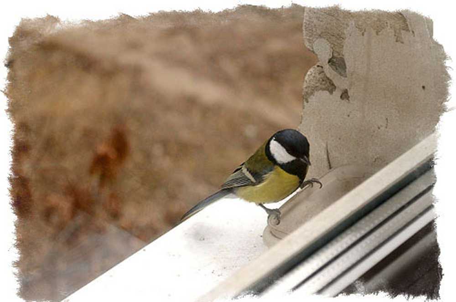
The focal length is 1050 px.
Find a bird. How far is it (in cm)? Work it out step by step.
Position in the image: (268, 174)
Edges: (182, 221), (309, 148)
Apparent span = √((309 - 182)² + (221 - 148)²) = 146 px
Actual span ≈ 12.0 cm
Distance = focal length × actual span / apparent span = 1050 × 12.0 / 146 = 86.3 cm
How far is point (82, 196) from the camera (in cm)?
111.7
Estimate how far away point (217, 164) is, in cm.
115.9
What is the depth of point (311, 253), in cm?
68.6
